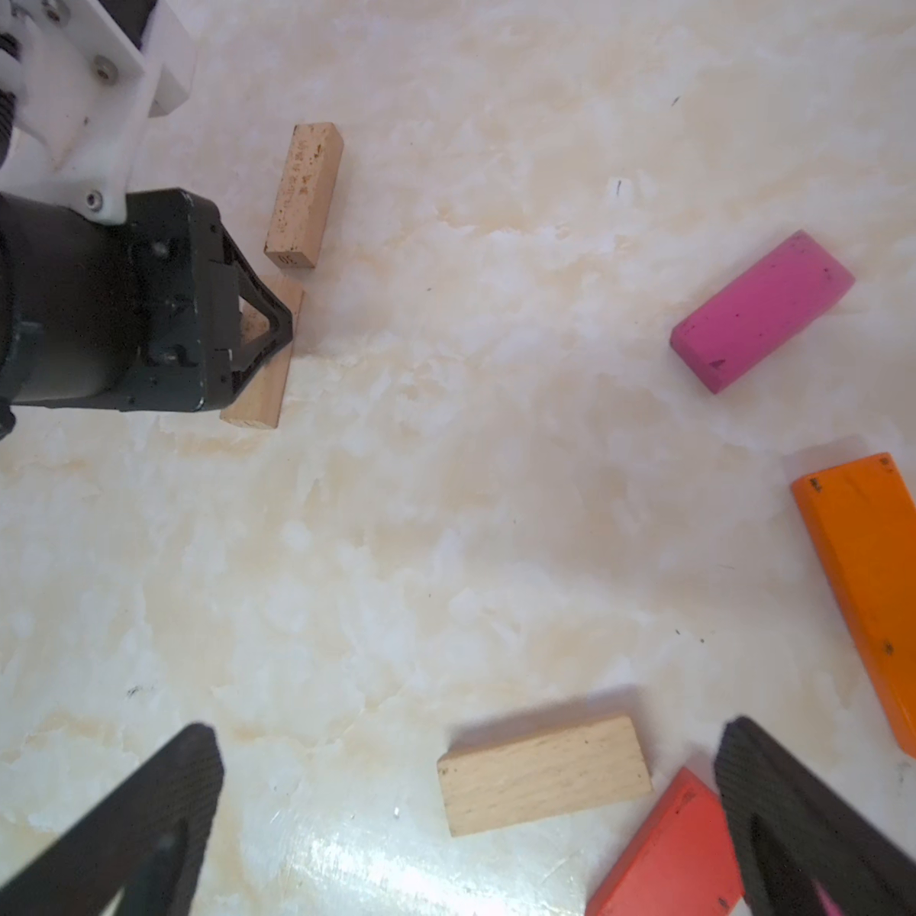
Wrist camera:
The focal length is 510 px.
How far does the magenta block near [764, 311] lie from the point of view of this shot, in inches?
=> About 7.8 in.
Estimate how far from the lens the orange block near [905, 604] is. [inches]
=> About 6.6 in.
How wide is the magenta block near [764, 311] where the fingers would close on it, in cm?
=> About 3.0 cm.
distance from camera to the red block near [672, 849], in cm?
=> About 17.1 cm.
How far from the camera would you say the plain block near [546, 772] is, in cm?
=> About 18.7 cm.
